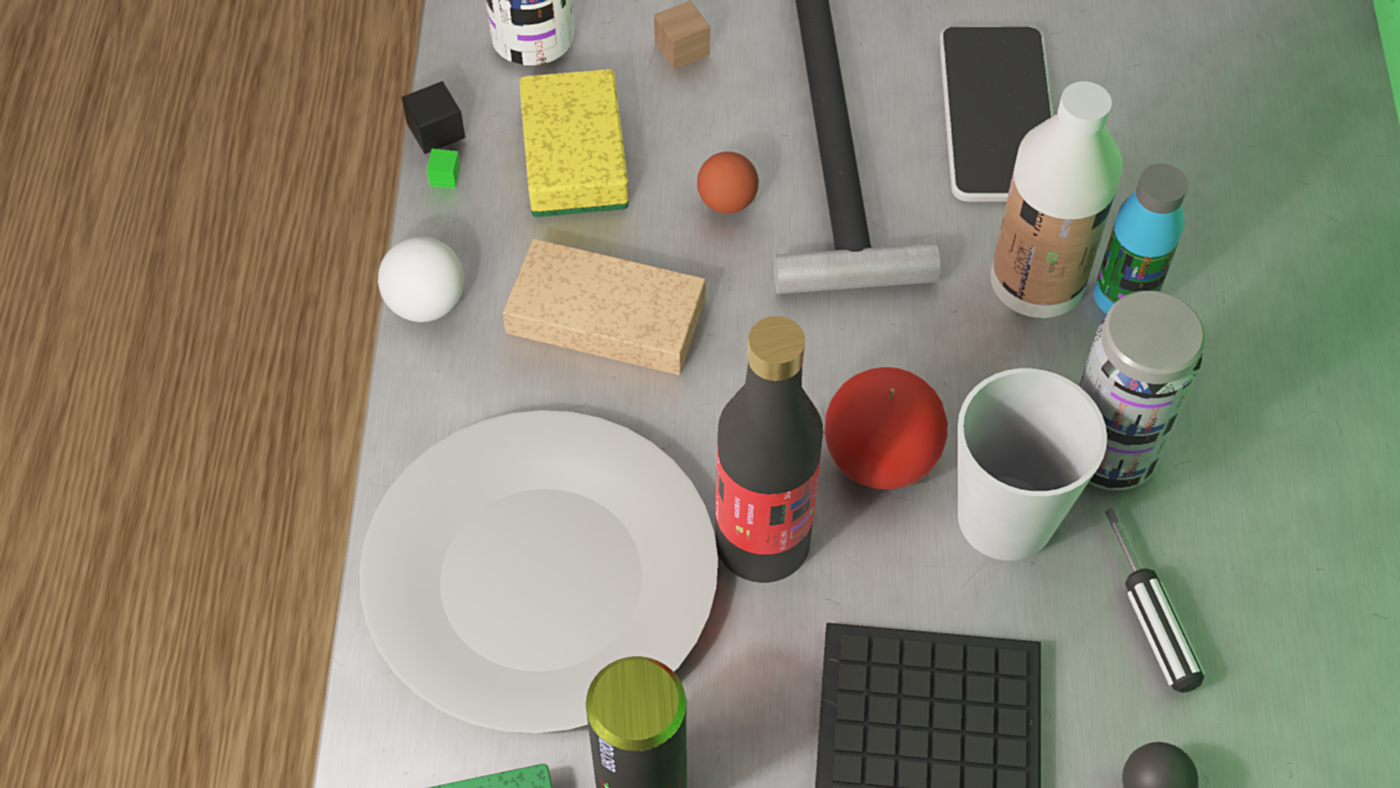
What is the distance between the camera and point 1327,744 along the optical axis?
111.4 centimetres

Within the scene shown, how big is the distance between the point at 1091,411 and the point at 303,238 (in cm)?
137.2

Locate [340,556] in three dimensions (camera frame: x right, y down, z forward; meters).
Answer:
(-0.392, 0.177, 2.045)

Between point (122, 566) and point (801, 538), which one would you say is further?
point (122, 566)

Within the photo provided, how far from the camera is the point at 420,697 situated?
112.8cm

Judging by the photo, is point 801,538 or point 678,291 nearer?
point 801,538

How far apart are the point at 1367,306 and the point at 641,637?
0.550 m

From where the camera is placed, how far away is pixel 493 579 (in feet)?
3.820

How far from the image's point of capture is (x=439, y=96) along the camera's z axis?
4.366 ft

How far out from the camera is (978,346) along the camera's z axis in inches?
49.62

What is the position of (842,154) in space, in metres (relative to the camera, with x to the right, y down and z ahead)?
(0.100, -0.168, 1.313)

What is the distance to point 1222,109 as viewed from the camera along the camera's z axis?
1.369m

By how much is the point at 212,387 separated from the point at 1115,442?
1297 mm

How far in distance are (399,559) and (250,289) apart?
114.6 cm

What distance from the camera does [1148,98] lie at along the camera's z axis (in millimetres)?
1374

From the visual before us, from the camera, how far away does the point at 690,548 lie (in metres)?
1.161
